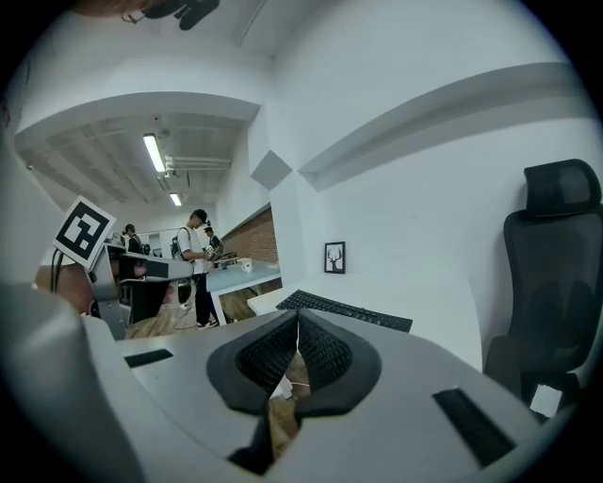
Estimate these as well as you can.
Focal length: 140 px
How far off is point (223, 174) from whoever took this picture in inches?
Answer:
127.9 inches
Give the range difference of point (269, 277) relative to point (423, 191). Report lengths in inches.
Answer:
28.5 inches
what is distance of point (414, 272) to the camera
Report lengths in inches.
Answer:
21.7 inches
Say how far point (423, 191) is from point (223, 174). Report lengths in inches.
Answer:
157.9 inches
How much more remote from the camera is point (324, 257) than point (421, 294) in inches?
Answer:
21.6 inches
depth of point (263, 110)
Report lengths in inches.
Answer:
33.4 inches
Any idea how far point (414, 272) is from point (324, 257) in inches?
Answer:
21.4 inches
